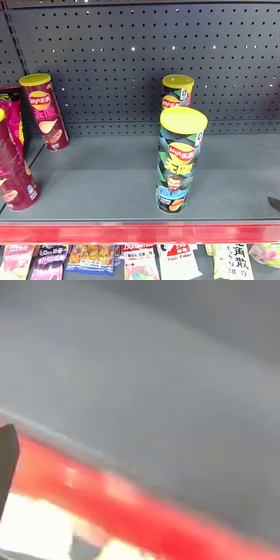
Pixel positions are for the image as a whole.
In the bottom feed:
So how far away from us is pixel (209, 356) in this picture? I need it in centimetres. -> 32.9
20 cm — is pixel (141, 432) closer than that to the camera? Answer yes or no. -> No.
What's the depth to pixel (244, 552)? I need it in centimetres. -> 25.0
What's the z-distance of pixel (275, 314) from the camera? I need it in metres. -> 0.372
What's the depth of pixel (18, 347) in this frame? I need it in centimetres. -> 29.8
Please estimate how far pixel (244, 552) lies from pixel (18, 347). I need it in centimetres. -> 19.4
